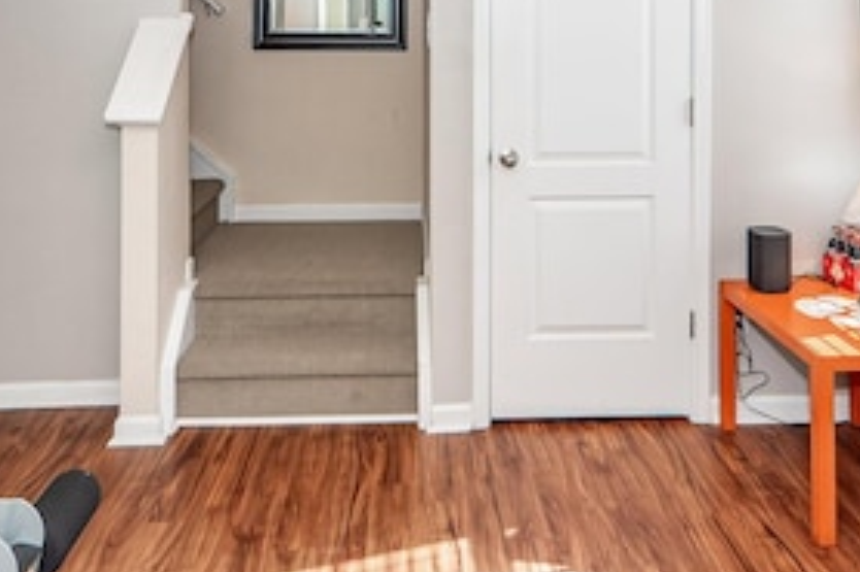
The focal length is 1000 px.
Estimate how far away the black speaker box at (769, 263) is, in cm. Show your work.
Endpoints: (769, 225), (769, 294)
Actual span ≈ 22.8 cm
Apparent span = 294 − 225 = 69 px
Depth = focal length × actual span ÷ apparent span = 1000 × 22.8 ÷ 69 = 330.4 cm
